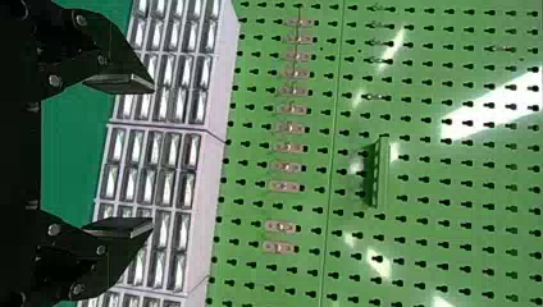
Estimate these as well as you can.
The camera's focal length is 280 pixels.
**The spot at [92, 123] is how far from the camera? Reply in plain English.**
The camera is 55.0 centimetres from the spot at [92, 123].

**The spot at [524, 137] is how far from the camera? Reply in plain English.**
The camera is 65.3 centimetres from the spot at [524, 137].

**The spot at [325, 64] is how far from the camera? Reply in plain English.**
The camera is 72.2 centimetres from the spot at [325, 64].

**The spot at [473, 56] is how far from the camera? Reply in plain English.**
The camera is 68.9 centimetres from the spot at [473, 56].

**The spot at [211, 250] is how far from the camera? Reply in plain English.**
The camera is 68.8 centimetres from the spot at [211, 250].

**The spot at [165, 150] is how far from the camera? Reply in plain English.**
The camera is 56.1 centimetres from the spot at [165, 150].

